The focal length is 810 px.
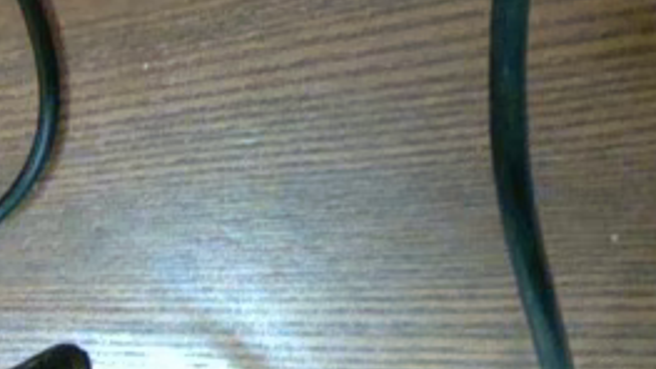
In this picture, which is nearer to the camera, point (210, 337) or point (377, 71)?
point (377, 71)

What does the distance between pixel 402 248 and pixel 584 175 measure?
3.5 cm

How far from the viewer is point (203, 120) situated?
0.514 feet

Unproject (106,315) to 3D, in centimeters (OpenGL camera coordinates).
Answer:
(-4.6, -2.7, -18.3)

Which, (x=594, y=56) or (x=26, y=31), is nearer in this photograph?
(x=594, y=56)

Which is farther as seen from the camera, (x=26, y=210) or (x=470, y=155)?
(x=26, y=210)

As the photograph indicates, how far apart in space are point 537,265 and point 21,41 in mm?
116

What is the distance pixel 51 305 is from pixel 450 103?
108 millimetres

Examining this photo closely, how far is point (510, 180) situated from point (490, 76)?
1.7cm

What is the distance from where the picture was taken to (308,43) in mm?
141

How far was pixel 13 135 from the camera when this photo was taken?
0.184 metres

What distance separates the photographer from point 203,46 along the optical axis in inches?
5.99

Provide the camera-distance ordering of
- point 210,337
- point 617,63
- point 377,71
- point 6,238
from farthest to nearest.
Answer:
point 6,238, point 210,337, point 377,71, point 617,63

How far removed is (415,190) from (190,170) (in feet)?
0.155

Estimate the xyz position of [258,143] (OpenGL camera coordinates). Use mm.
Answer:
(-12, 8, -151)

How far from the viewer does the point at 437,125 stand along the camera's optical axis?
0.132m

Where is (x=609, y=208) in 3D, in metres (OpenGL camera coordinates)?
(0.043, -0.004, -0.120)

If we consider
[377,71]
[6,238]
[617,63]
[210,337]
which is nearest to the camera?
[617,63]

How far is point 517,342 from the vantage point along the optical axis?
13.5 cm

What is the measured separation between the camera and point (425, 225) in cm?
13.8

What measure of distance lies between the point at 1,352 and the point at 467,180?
0.127m

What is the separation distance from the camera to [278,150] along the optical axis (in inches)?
5.89

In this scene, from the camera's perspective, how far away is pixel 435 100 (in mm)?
131
